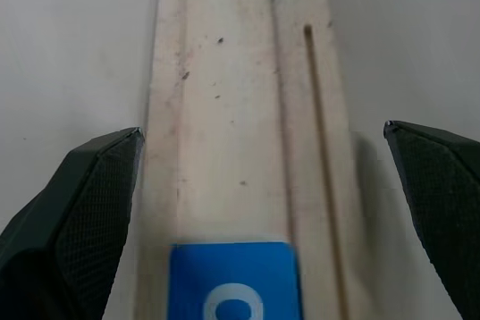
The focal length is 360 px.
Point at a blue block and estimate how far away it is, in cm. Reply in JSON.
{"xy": [227, 287], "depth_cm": 8.8}
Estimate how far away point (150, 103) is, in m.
0.12
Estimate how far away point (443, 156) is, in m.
0.07
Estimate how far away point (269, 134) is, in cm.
11.1
